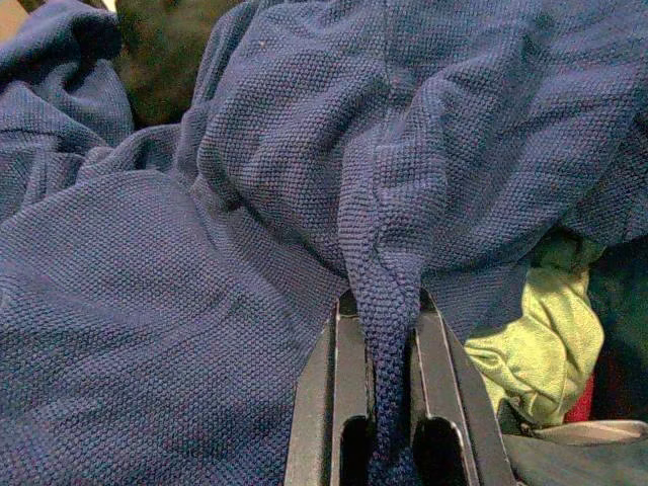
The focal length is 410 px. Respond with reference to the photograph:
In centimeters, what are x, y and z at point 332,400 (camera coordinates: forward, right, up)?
(6.9, 0.1, -2.6)

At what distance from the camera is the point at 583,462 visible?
5.00 inches

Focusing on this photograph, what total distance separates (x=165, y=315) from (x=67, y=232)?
1.48 inches

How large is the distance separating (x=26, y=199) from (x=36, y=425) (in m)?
0.089

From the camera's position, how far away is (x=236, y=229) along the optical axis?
0.414 feet

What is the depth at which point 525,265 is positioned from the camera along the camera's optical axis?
15.1 centimetres

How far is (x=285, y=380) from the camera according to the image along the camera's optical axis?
9.7 centimetres

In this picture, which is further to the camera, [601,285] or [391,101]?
[601,285]

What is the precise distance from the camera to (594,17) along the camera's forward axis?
0.377 ft

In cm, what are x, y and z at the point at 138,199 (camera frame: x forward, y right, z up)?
(12.2, -5.6, 1.3)

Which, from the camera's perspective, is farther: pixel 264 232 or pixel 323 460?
pixel 264 232

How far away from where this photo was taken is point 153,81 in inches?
6.91

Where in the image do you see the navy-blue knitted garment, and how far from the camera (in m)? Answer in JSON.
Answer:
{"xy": [304, 203], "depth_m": 0.104}

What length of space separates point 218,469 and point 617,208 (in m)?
0.124

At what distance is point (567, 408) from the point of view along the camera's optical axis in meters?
0.155

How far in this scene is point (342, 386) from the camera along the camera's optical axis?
0.071 m

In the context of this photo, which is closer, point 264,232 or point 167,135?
point 264,232
